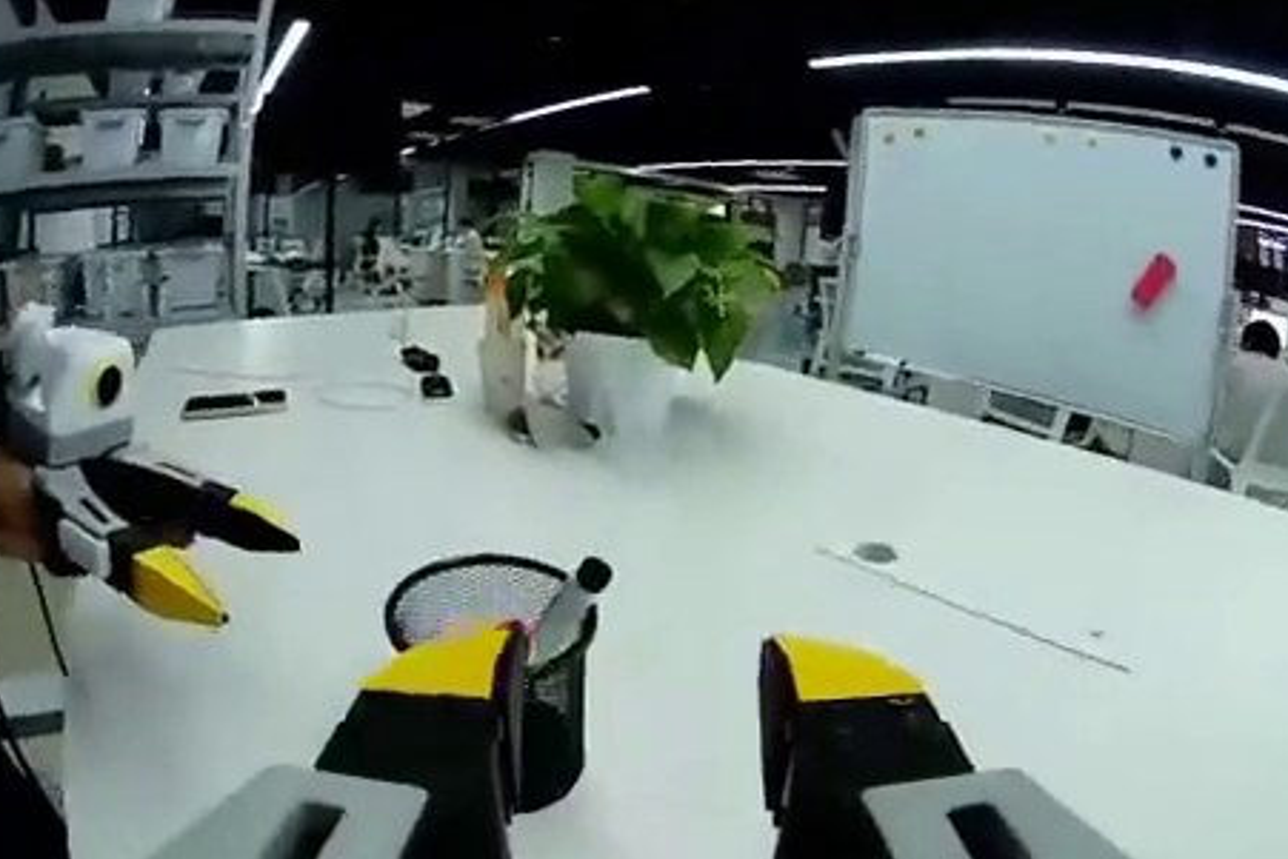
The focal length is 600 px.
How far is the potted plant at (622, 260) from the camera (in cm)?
75.3
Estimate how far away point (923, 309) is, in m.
1.264
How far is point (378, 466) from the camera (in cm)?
62.6
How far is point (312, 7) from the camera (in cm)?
356.6
